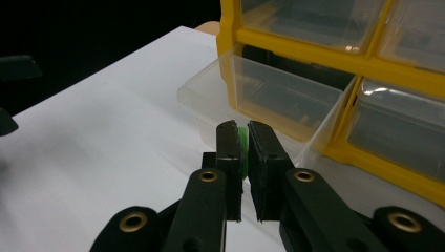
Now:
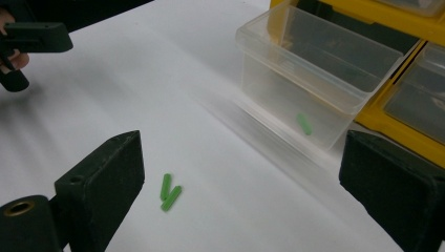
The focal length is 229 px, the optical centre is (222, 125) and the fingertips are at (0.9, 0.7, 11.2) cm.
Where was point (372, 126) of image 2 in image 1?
[340, 159]
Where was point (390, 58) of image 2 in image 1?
[333, 95]
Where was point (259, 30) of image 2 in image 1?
[203, 86]
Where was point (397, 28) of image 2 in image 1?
[332, 67]
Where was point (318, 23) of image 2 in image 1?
[261, 69]
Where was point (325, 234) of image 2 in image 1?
out of view
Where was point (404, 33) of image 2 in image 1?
[340, 70]
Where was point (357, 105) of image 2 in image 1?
[296, 157]
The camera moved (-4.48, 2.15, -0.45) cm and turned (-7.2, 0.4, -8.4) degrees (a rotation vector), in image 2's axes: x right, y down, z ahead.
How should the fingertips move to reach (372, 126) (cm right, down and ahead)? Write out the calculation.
Same point in image 1: (340, 159)
Lens distortion: small
Without the rotation = (340, 159) rotated by (7.2, -0.4, 8.4) degrees = (332, 146)
Shift in x = 332 - 372 = -40 px
Pixels from centre = 332 - 222 = 110 px
Depth = (focal length * move right - pixels from centre * move ahead) / shift = (229 * (-4.48) - 110 * (-0.45)) / (-40) = (-1025.92 - (-49.5)) / (-40) = -976.42 / (-40) = 24.4 cm
Right of the camera ≈ 16.1 cm
Down from the camera ≈ 0.1 cm
Offset = (right, down, depth) - fingertips = (16.1, 0.1, 24.4) - (0.9, 0.7, 11.2) = (15.2, -0.6, 13.2) cm
Would the fingertips close on that exact spot? no
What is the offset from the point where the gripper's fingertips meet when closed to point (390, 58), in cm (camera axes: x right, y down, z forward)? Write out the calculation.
Same point in image 1: (333, 95)
Lens distortion: small
Without the rotation = (333, 95) rotated by (7.2, -0.4, 8.4) degrees = (339, 82)
Shift in x = 339 - 390 = -51 px
Pixels from centre = 339 - 222 = 117 px
Depth = (focal length * move right - pixels from centre * move ahead) / shift = (229 * (-4.48) - 117 * (-0.45)) / (-51) = (-1025.92 - (-52.65)) / (-51) = -973.27 / (-51) = 19.1 cm
Right of the camera ≈ 14.2 cm
Down from the camera ≈ -5.7 cm
Offset = (right, down, depth) - fingertips = (14.2, -5.7, 19.1) - (0.9, 0.7, 11.2) = (13.3, -6.4, 7.9) cm
Would the fingertips close on that exact spot? no
